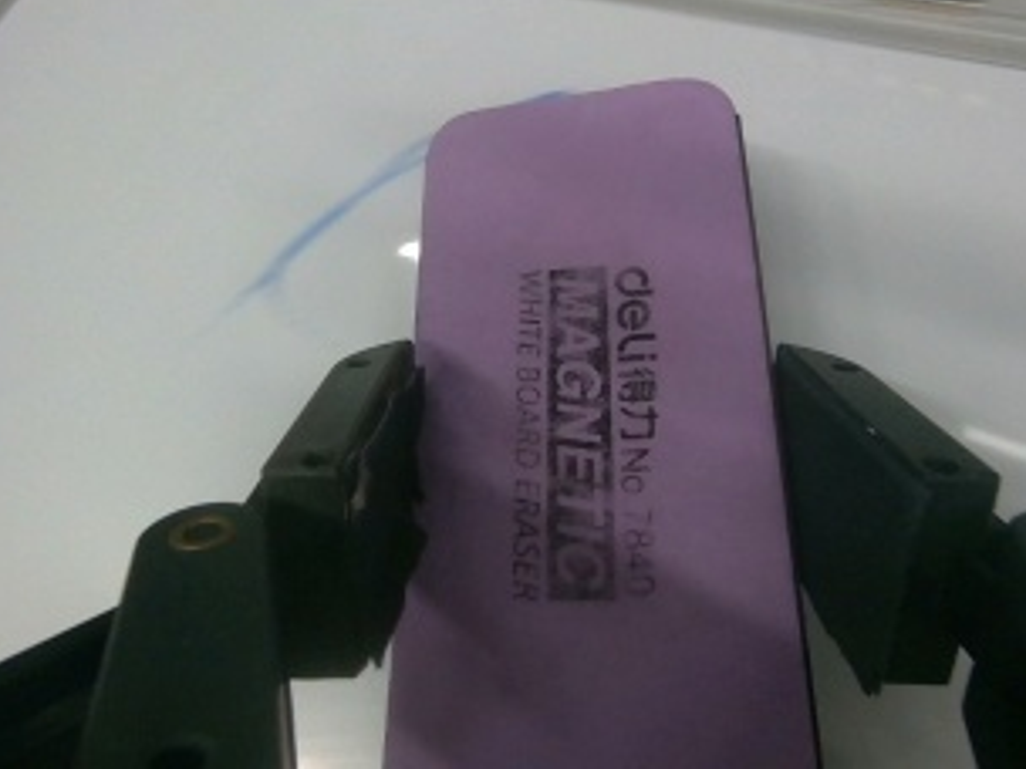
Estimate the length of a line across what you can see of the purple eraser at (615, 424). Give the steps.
Actual size: about 4.1 cm
Endpoints: (426, 424), (774, 424)
Size in the image = 774 - 426 = 348 px
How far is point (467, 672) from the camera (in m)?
0.079
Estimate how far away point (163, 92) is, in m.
0.184
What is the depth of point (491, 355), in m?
0.091
